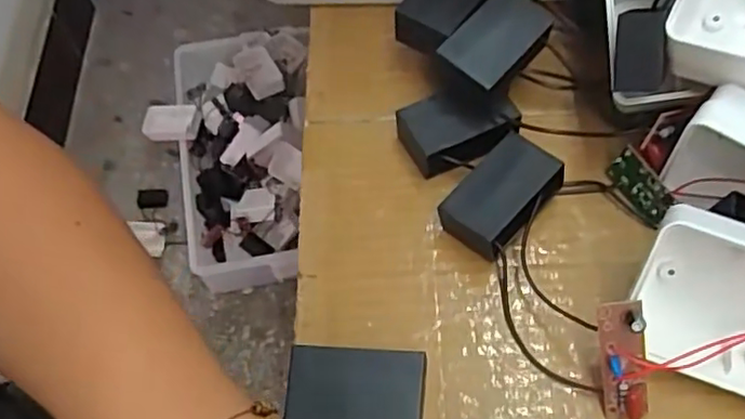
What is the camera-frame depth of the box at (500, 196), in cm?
26.9
